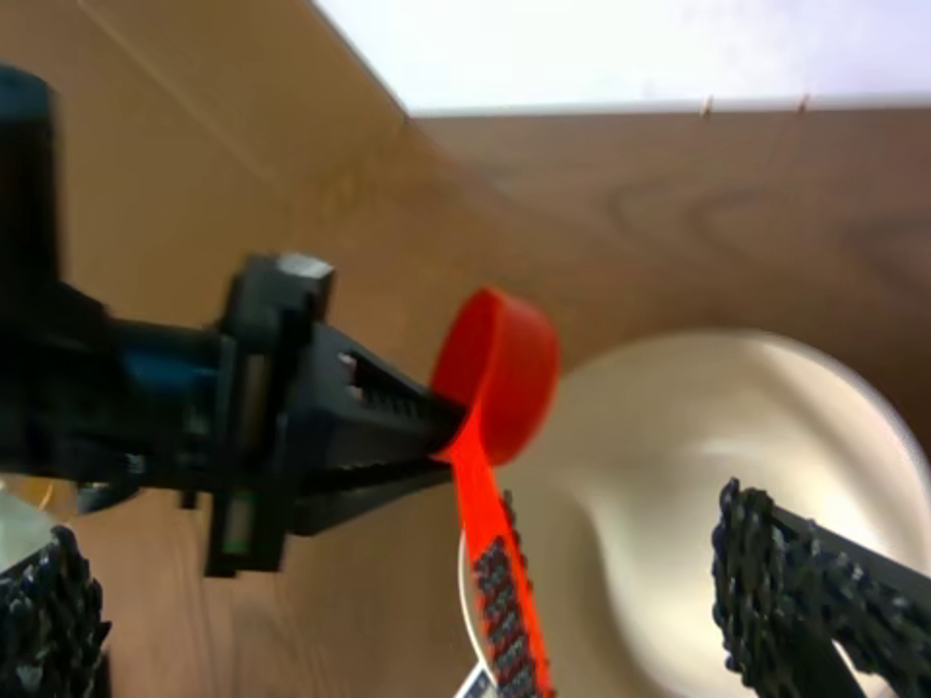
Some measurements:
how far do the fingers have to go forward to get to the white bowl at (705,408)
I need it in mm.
Approx. 169 millimetres
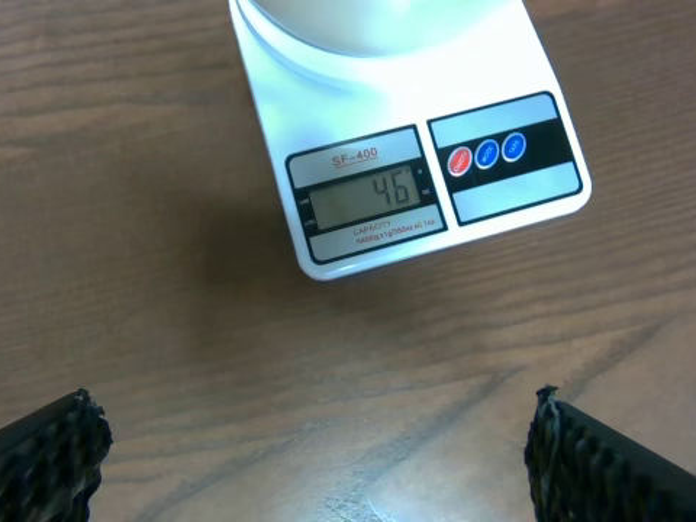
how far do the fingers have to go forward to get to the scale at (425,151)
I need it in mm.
Approx. 160 millimetres
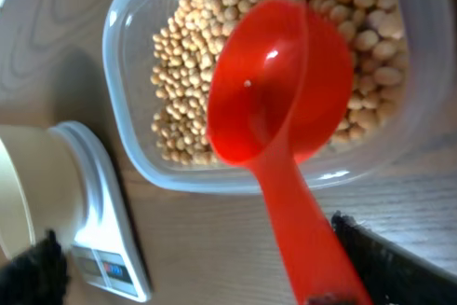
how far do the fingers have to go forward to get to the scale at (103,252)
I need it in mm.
Approx. 203 millimetres
